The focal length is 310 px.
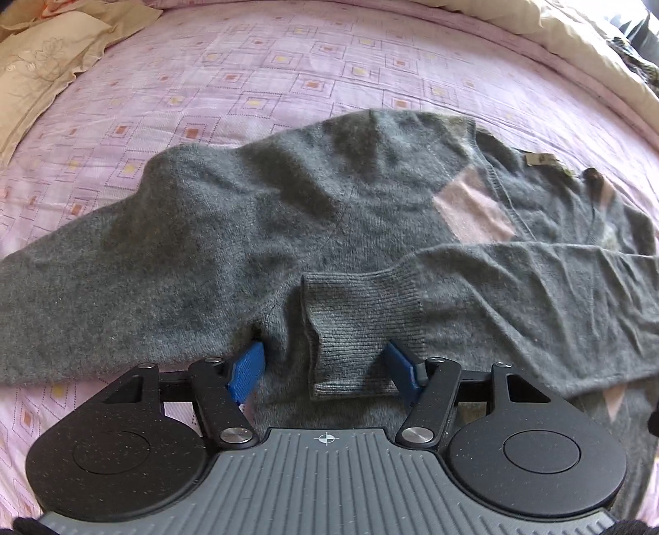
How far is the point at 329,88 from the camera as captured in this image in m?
0.236

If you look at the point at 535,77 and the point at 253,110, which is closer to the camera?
the point at 253,110

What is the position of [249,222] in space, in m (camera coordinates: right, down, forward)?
(-0.044, -0.031, 0.170)

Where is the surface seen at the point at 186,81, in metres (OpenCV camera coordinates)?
(-0.137, -0.192, 0.236)

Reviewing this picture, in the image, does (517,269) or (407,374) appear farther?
(517,269)

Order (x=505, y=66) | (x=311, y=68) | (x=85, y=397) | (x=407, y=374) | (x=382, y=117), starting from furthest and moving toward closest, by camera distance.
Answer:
(x=505, y=66)
(x=311, y=68)
(x=382, y=117)
(x=85, y=397)
(x=407, y=374)

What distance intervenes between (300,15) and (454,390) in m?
0.456

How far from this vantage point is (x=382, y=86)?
0.245m

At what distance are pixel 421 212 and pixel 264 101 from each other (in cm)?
15.9

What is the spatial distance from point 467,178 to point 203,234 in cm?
18.2

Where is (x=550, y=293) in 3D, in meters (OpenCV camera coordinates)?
(0.148, 0.012, 0.162)

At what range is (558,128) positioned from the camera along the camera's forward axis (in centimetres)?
25.8

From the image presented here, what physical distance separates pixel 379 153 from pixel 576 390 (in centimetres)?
21.4

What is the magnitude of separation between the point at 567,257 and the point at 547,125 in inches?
7.56

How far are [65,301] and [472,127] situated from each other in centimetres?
33.8

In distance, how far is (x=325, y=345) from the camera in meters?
0.146

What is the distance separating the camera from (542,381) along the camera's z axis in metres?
0.146

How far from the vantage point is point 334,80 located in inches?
9.53

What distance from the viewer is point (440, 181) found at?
0.647ft

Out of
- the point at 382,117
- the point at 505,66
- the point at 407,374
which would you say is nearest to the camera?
the point at 407,374

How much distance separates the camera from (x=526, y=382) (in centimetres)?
7.7

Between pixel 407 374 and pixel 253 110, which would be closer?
pixel 407 374

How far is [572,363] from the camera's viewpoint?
152 mm
